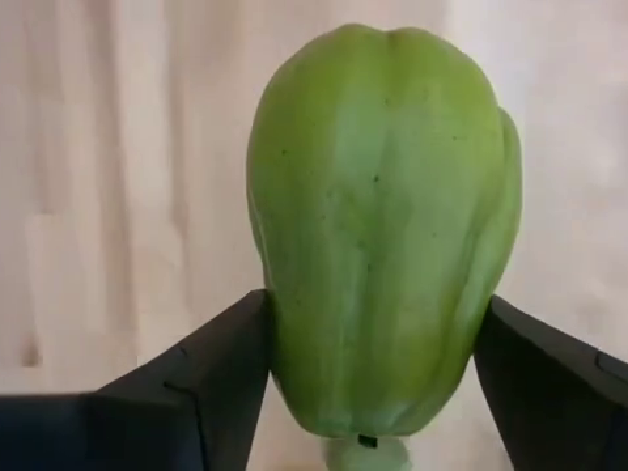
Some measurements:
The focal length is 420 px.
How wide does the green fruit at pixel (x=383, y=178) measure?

61 mm.

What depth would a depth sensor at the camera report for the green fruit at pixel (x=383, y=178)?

84 mm.

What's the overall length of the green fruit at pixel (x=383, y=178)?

89 mm.

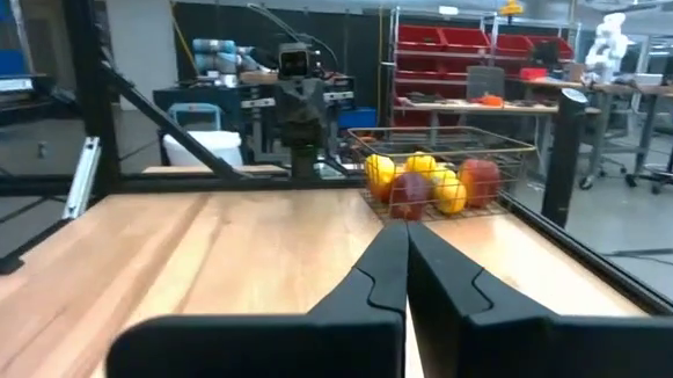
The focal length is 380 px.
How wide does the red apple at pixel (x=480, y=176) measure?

66 mm.

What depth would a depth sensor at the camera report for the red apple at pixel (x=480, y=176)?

665 mm.

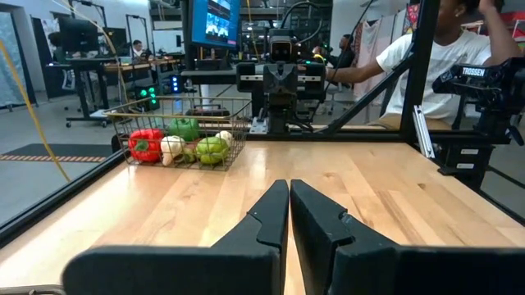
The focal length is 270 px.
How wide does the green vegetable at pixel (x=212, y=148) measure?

69 mm.

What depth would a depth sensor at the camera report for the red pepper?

591 mm.

